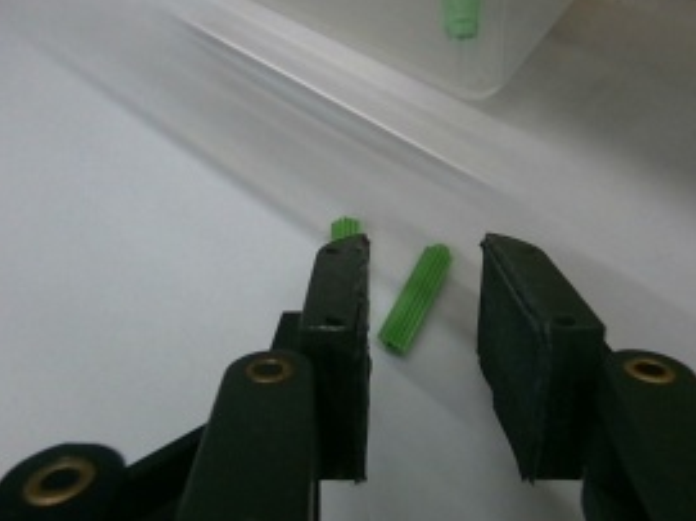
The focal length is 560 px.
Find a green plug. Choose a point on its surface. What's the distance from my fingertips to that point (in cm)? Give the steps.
Where the fingertips would meet: at (420, 278), depth ≈ 11.2 cm
Green plug: at (414, 298), depth ≈ 12.0 cm
Ahead = object depth - fingertip depth = 12.0 - 11.2 = 0.8 cm
Right of the fingertips ≈ -0.1 cm
Down from the fingertips ≈ 0.5 cm
Total distance = sqrt(ahead^2 + right^2 + down^2) = sqrt(0.8^2 + (-0.1)^2 + 0.5^2) = 0.9 cm
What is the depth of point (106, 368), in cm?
12.6
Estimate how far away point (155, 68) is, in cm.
16.8
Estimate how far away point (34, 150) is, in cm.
16.0
